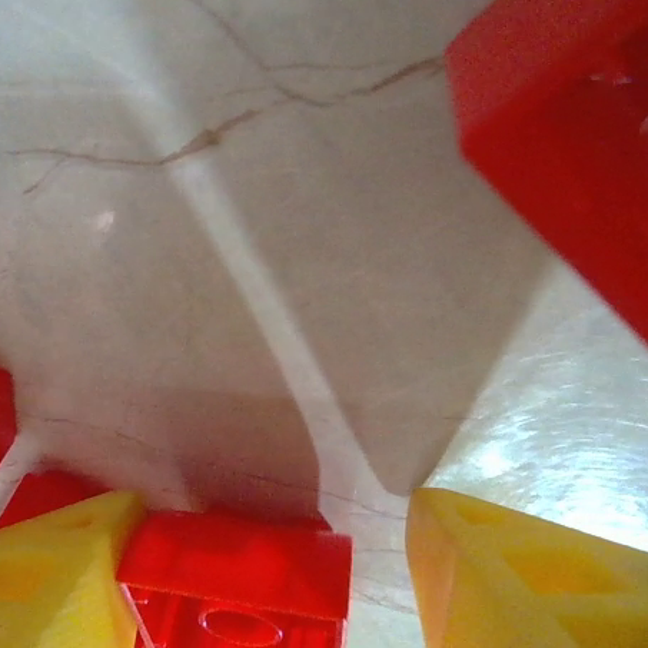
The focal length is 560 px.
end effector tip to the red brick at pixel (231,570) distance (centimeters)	1.5
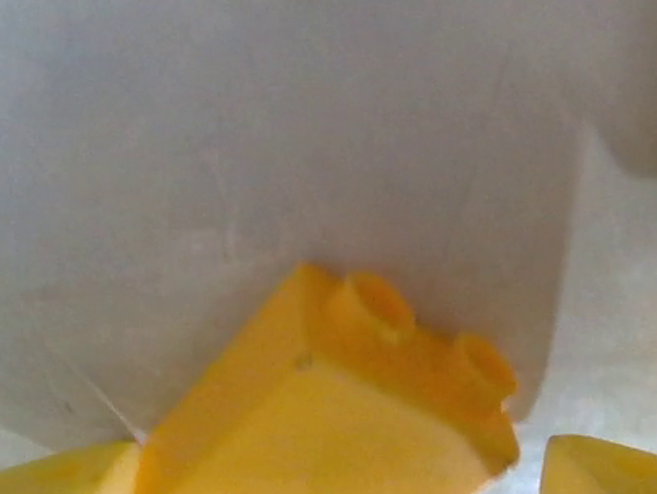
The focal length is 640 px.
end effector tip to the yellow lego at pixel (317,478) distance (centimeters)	2.1
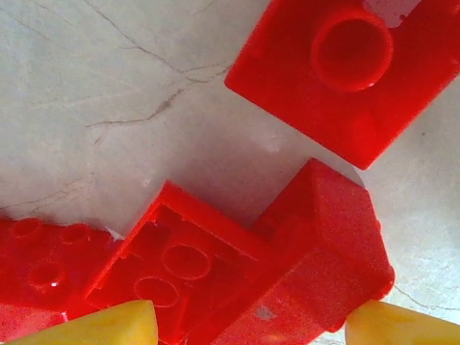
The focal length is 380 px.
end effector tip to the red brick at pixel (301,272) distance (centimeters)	2.3
